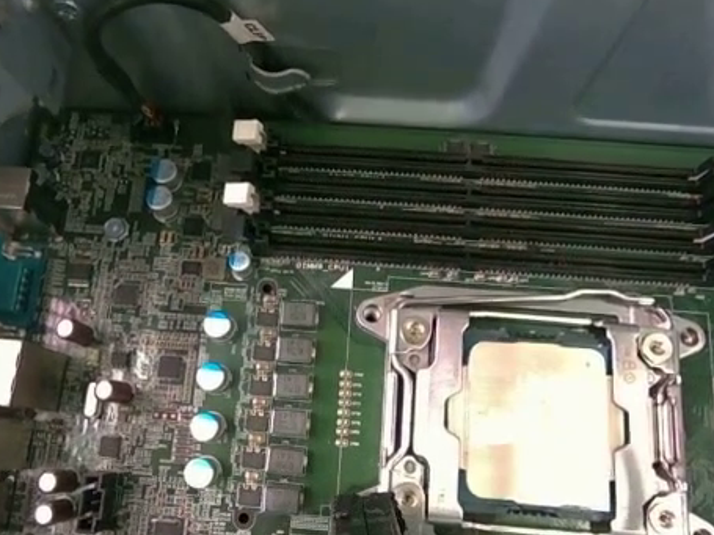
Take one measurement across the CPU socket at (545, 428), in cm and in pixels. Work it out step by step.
Real span ≈ 8.3 cm
Opposite edges: (383, 426), (682, 431)
Span in pixels = √((682 - 383)² + (431 - 426)²) = 299 px
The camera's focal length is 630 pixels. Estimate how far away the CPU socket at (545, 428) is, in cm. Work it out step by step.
Distance from the camera = focal length · real span / span in pixels = 630 · 8.3 / 299 = 17.5 cm
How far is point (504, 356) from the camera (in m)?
0.175
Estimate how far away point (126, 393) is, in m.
0.179
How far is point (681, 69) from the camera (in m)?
0.165
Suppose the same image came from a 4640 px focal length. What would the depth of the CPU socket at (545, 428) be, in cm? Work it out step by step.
Distance from the camera = focal length · real span / span in pixels = 4640 · 8.3 / 299 = 128.8 cm
